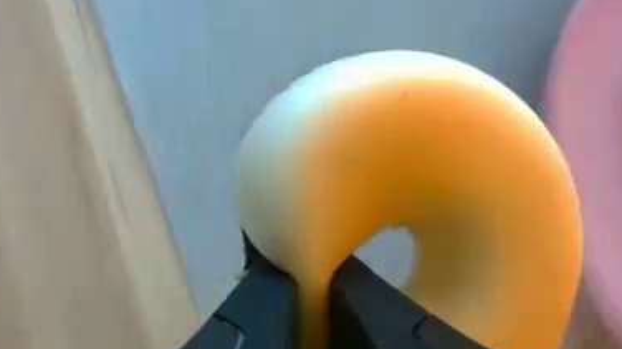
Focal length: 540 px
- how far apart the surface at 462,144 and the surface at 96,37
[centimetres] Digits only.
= 16.6
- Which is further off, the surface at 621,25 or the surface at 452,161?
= surface at 621,25
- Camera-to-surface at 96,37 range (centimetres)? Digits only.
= 21.0
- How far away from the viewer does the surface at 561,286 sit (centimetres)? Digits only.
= 10.9
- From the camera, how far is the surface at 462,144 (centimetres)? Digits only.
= 9.9
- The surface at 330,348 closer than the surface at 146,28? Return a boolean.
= True
